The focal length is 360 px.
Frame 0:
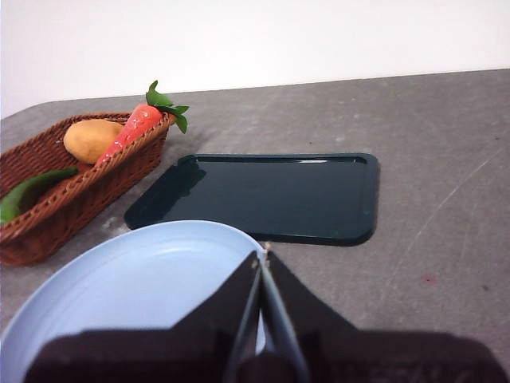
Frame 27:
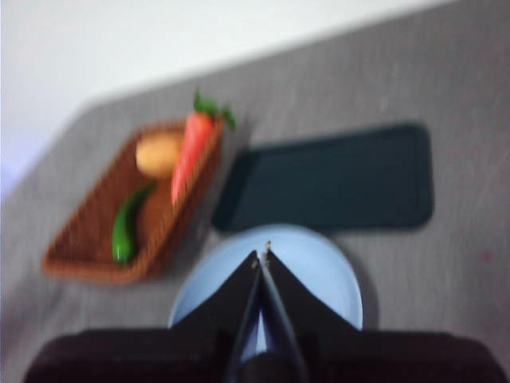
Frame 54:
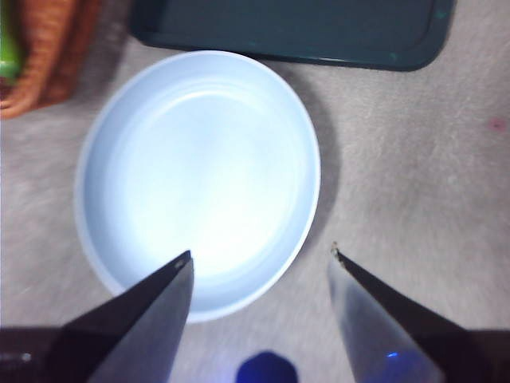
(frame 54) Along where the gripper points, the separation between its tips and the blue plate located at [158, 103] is 0.219 m.
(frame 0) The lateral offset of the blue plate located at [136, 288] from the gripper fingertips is 0.104 m left.
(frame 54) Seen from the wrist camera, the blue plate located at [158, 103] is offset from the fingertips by 0.091 m left.
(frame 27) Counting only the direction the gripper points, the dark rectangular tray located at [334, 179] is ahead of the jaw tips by 0.313 m.
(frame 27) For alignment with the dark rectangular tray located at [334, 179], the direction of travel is right.
